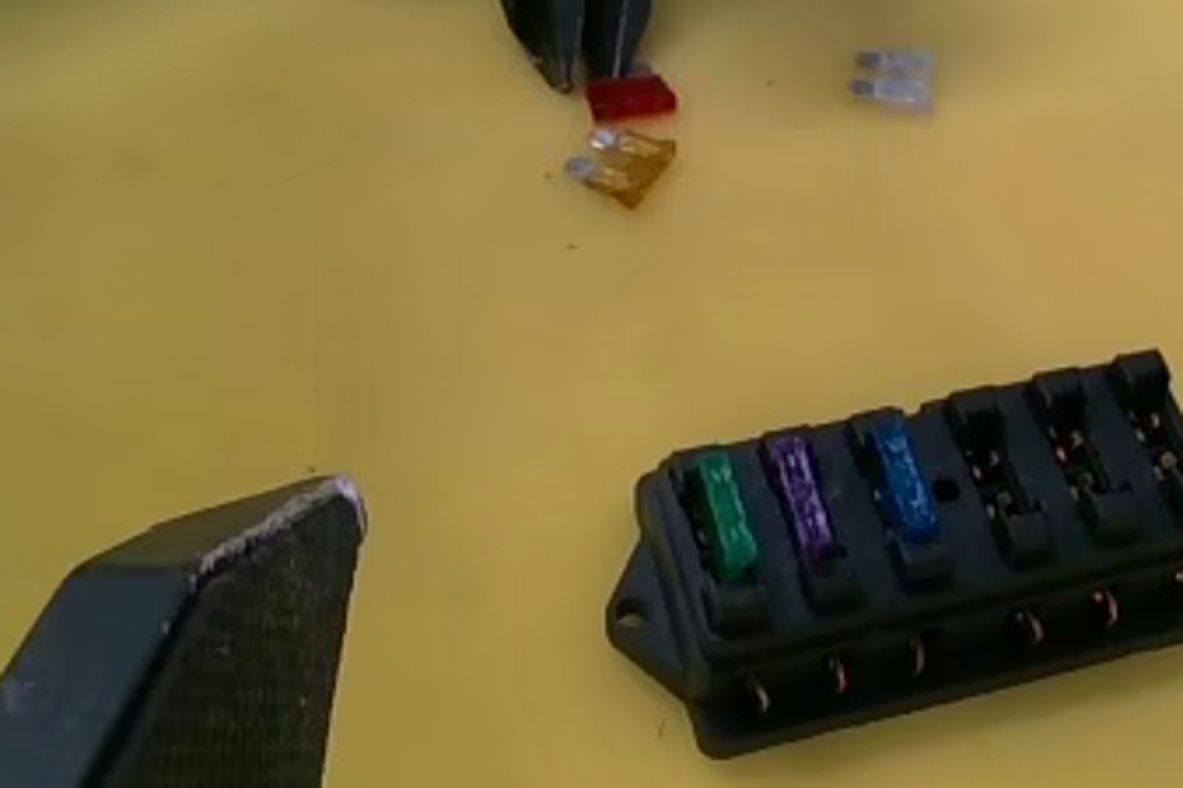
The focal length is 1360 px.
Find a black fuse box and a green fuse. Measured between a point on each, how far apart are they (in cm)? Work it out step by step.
Black fuse box: pixel (876, 565), depth ≈ 21.3 cm
Green fuse: pixel (729, 548), depth ≈ 20.8 cm
Offset in the image plane ≈ 2.3 cm
Depth offset = 21.3 - 20.8 = 0.5 cm
Straight-line distance = √(offset in the image plane² + depth offset²) = √(2.3² + 0.5²) = 2.4 cm
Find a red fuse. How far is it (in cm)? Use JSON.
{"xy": [621, 96], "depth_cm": 29.5}
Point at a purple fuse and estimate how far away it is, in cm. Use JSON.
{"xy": [792, 460], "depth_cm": 21.8}
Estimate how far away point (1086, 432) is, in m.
0.226
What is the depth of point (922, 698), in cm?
22.1
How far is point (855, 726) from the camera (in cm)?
22.9
